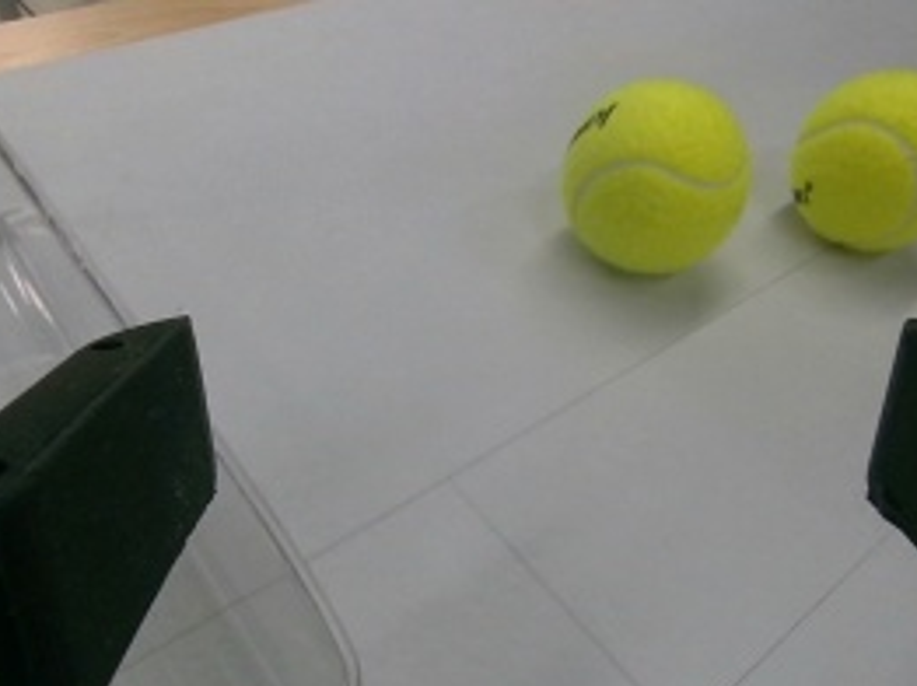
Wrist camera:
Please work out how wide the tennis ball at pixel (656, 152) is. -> About 61mm.
